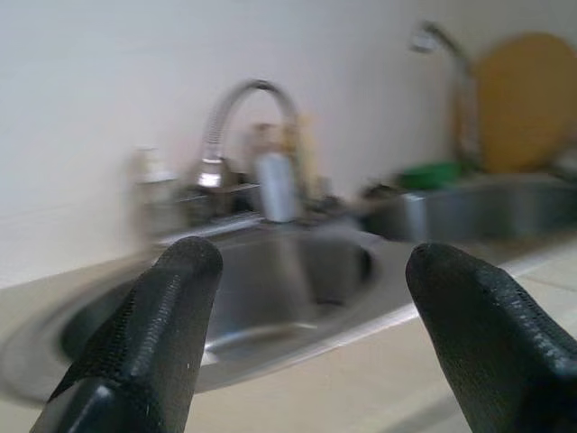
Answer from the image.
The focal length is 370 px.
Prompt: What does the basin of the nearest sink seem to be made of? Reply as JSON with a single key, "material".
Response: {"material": "metal"}

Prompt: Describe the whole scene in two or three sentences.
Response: A blurry view shows a counter with metal sinks and curved taps against a plain wall. Bottles stand behind the nearer sink, while a green item and a large round, tan board-like object are further back on the right. Two dark, textured gripper fingers reach in from the bottom of the view.

Prompt: I need the actual distance from the point at (288,223) to the tap @ (217,122), not the on-screen one.
Response: about 25.1 cm

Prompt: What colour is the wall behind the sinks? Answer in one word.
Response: White

Prompt: Which is closer: the point at (550,334), the tap @ (217,122)?
Response: the point at (550,334)

